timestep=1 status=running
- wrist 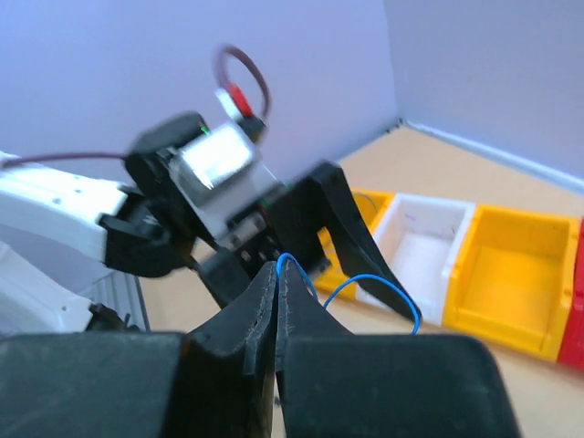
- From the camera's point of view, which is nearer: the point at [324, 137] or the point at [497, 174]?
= point at [497, 174]
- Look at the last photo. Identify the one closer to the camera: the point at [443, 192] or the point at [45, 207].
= point at [45, 207]
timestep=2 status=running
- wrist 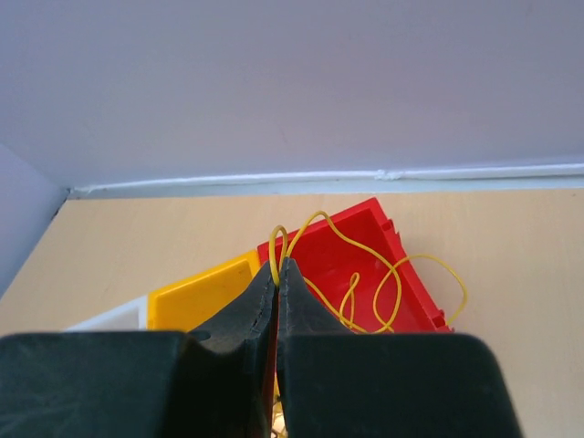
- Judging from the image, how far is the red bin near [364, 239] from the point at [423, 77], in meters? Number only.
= 0.159
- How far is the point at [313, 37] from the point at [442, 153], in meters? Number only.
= 0.189
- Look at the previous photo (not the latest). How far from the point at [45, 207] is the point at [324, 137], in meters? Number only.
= 0.649
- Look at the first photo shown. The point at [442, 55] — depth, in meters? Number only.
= 0.712
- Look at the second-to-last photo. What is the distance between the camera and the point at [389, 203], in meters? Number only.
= 0.566
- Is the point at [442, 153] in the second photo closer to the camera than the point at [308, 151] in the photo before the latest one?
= Yes
